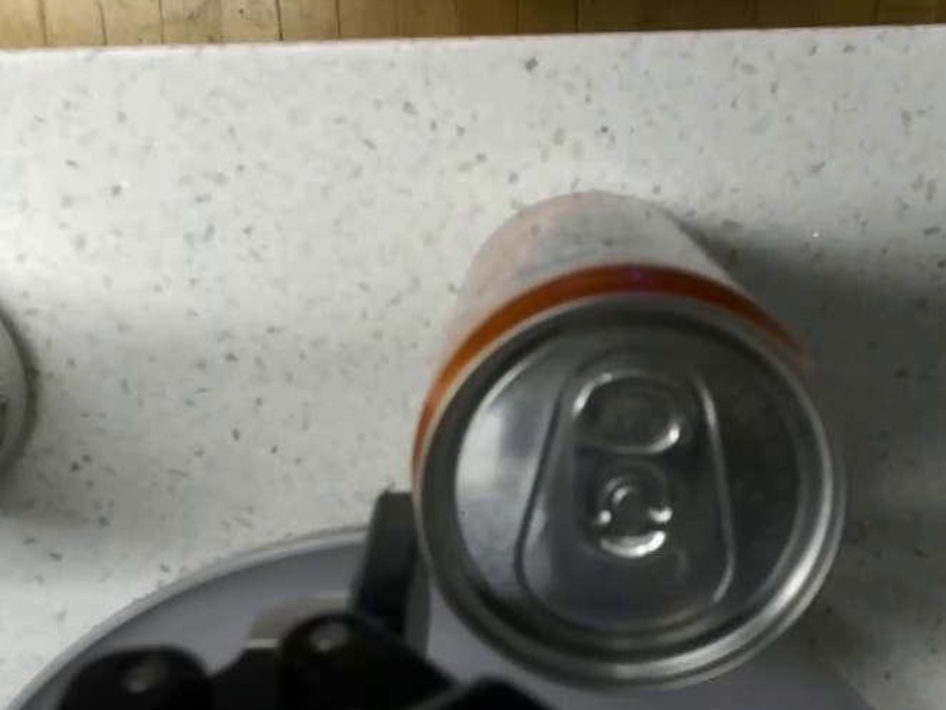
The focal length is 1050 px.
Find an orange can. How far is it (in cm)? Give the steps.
Pixel: (626, 462)
Edges: (430, 385), (841, 517)
Apparent size = sqrt((841 - 430)**2 + (517 - 385)**2) = 432 px
Physical size ~ 5.5 cm
Depth = focal length * physical size / apparent size = 1050 * 5.5 / 432 = 13.4 cm
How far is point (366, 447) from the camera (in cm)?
24.3
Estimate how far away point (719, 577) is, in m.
0.14
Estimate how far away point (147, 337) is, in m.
0.24
